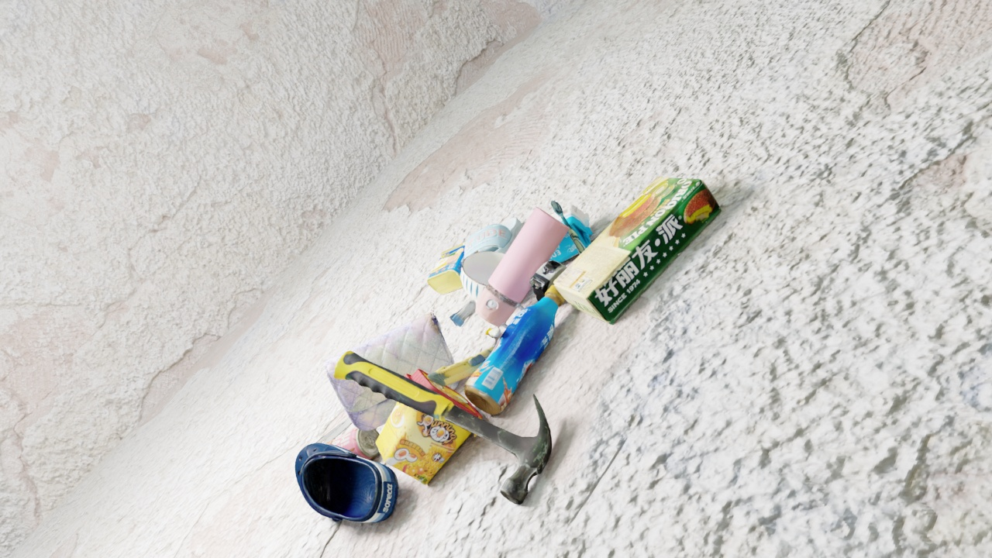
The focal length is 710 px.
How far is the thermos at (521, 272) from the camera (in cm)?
115.0
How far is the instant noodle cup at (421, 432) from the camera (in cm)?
100.8
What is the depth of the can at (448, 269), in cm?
149.7
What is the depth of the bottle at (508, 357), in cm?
104.0
